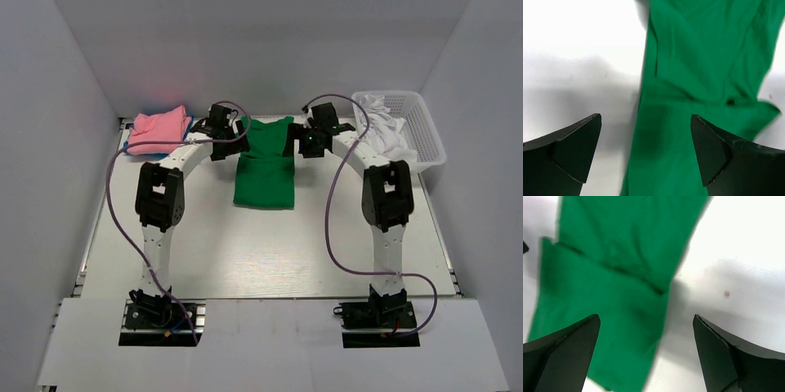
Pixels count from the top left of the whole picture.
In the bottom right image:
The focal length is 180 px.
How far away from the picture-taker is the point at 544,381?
0.239 feet

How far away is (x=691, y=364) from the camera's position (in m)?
0.221

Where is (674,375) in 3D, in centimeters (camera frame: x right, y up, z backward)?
(2.8, -11.2, -23.4)

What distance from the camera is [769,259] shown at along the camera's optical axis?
0.169m

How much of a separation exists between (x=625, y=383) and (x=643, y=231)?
0.214 metres

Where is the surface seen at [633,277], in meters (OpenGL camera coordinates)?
(-0.026, 0.020, -0.217)

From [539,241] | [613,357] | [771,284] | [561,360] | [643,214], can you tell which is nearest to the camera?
[561,360]

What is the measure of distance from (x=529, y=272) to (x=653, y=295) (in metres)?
0.240

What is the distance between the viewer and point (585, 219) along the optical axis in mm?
230

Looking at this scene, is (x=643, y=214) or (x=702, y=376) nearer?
(x=643, y=214)

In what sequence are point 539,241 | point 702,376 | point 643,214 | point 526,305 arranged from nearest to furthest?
point 643,214
point 702,376
point 539,241
point 526,305

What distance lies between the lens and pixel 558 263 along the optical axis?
257mm

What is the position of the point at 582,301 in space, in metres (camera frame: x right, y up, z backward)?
(-0.106, -0.011, -0.257)

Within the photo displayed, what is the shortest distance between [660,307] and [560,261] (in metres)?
0.164

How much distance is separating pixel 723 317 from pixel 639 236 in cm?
13.4

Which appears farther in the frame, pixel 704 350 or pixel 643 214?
pixel 643 214

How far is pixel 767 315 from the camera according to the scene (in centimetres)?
17.8

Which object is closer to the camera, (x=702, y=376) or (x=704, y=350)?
(x=704, y=350)

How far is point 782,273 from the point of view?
0.167 metres

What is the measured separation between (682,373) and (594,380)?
0.146 m

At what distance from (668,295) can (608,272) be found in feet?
0.281

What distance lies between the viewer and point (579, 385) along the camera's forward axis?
10.8cm

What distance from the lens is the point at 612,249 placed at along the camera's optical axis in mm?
223
